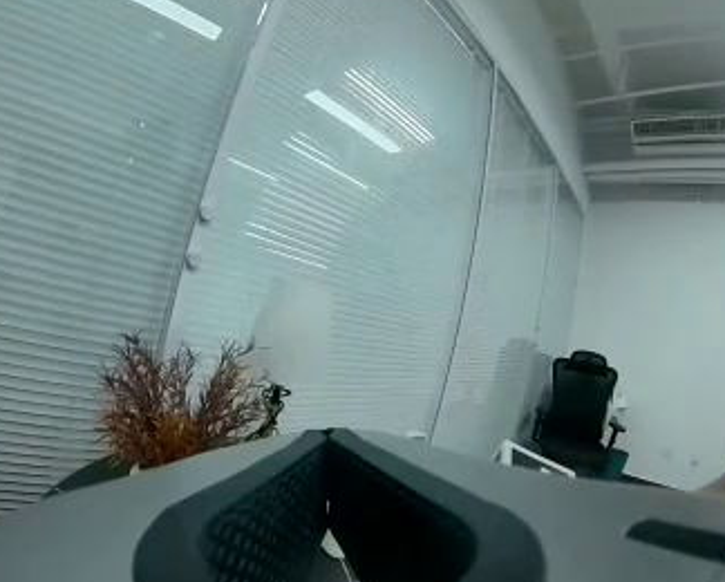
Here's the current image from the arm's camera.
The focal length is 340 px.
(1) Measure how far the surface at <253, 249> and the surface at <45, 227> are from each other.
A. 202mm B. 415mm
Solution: B
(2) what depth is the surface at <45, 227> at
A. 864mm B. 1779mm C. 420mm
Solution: C
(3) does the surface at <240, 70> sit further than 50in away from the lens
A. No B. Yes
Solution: A
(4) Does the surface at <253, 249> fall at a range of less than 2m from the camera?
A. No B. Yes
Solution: B
